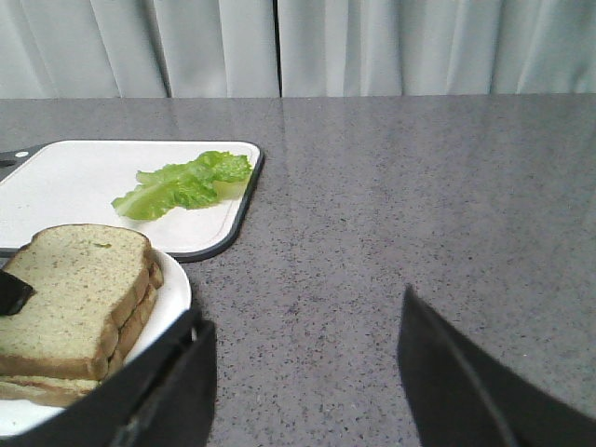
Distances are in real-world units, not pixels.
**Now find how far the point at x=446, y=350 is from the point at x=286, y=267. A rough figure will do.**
Roughly 327 mm in a straight line.

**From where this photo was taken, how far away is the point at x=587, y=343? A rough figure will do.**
Estimated at 328 mm.

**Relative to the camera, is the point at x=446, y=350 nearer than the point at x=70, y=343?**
Yep.

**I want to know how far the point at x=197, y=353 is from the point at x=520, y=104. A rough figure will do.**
Just about 720 mm.

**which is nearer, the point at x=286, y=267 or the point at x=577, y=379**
It's the point at x=577, y=379.

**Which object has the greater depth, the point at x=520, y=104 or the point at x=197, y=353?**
The point at x=520, y=104, by depth.

